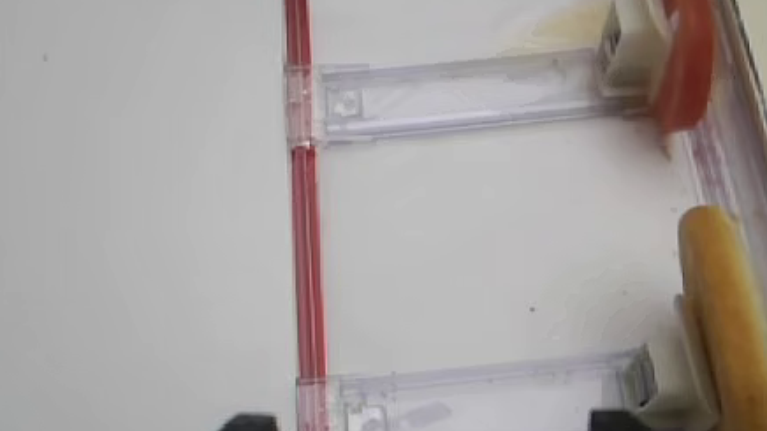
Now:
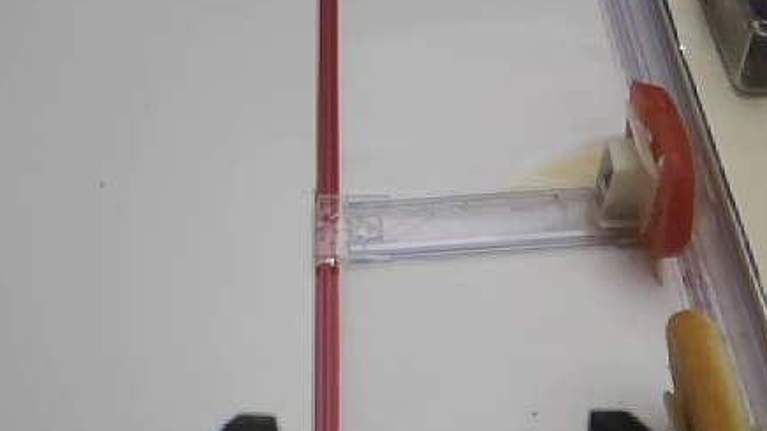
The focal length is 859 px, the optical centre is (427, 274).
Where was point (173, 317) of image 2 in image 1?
[137, 212]
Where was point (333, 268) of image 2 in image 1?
[309, 151]
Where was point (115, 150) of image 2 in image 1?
[56, 17]
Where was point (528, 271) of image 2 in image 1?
[524, 149]
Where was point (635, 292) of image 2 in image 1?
[642, 170]
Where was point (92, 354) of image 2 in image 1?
[52, 256]
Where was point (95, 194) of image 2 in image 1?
[38, 71]
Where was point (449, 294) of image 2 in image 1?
[438, 178]
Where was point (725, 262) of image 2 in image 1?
[741, 132]
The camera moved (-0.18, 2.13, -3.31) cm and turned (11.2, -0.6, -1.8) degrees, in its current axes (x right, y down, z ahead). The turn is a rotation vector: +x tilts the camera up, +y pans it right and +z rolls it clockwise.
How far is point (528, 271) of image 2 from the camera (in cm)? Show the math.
Same point in image 1: (524, 149)
Lens distortion: small
Without the rotation = (524, 149) rotated by (-11.2, 0.6, 1.8) degrees = (533, 321)
Parallax in y = 321 - 271 = 50 px
Pixels from centre = 321 - 274 = 47 px
Depth = (focal length × move down - pixels from centre × move ahead) / parallax = (859 × 2.13 - 47 × (-3.31)) / 50 = (1829.67 - (-155.57)) / 50 = 1985.24 / 50 = 39.7 cm
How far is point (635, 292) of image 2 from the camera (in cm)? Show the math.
Same point in image 1: (642, 170)
Lens distortion: small
Without the rotation = (642, 170) rotated by (-11.2, 0.6, 1.8) degrees = (651, 345)
Parallax in y = 345 - 292 = 53 px
Pixels from centre = 345 - 274 = 71 px
Depth = (focal length × move down - pixels from centre × move ahead) / parallax = (859 × 2.13 - 71 × (-3.31)) / 53 = (1829.67 - (-235.01)) / 53 = 2064.68 / 53 = 39.0 cm
